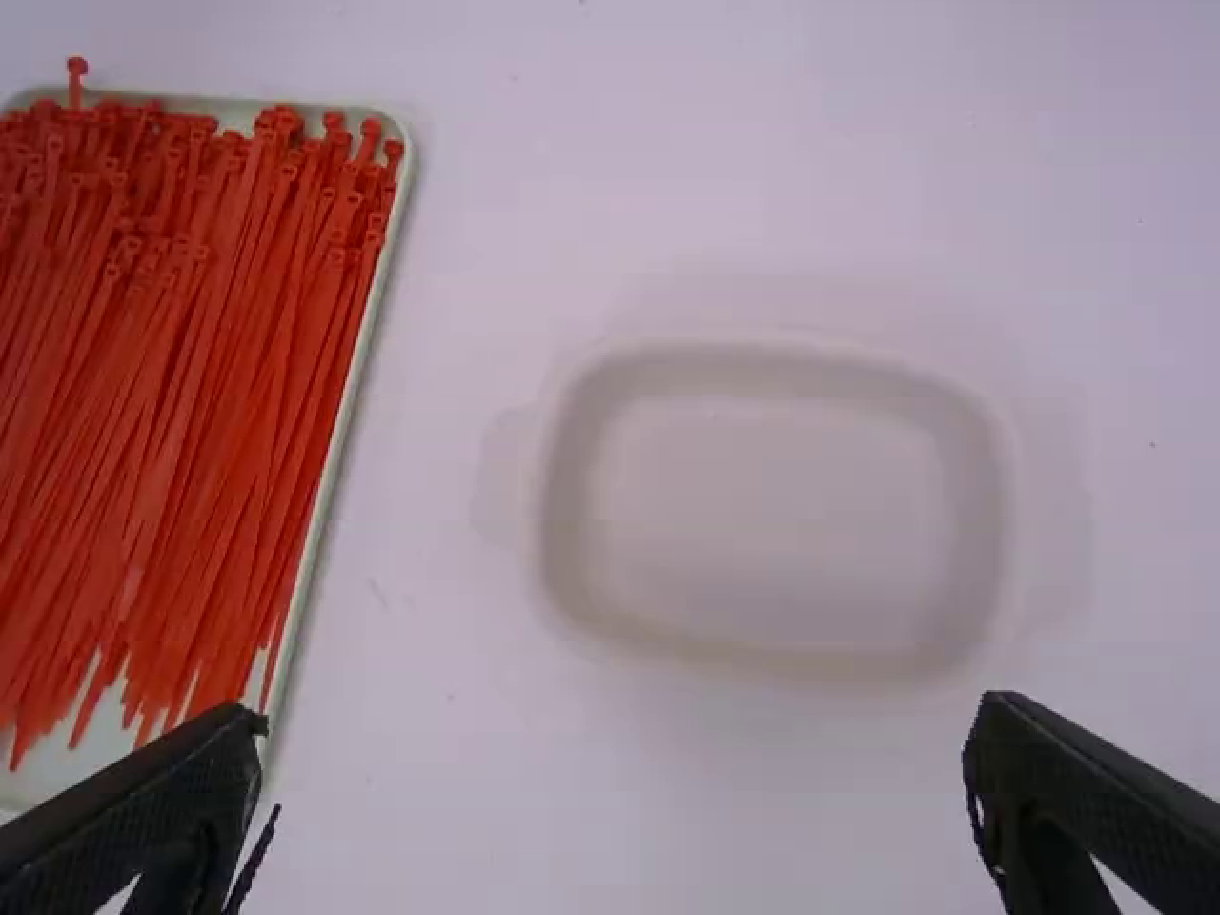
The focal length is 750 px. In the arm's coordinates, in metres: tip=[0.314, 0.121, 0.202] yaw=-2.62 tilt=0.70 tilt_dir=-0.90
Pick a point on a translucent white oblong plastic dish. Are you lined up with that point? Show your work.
Translucent white oblong plastic dish: at (52, 767)
Where the gripper would land if it went straight down: (691, 675)
Error right in the image ~ -0.300 m
Error up in the image ~ -0.041 m
Image right, in the arm's axes = (cos(yaw), sin(yaw)) = (cos(-2.62), sin(-2.62)) = (-0.867, -0.498)
Image up, in the arm's axes = (-sin(yaw), cos(yaw)) = (0.498, -0.867)
Move = error right * image right + error up * image up = -0.300 * (-0.867, -0.498) + (-0.041) * (0.498, -0.867) = (0.240, 0.185) m
Target = tip + move = (0.314, 0.121) + (0.240, 0.185) = (0.554, 0.306) m
Distance to move = sqrt(0.240**2 + 0.185**2) = 0.303 m
Lined up (within 0.02 m)? 0.303 >= 0.02, so no
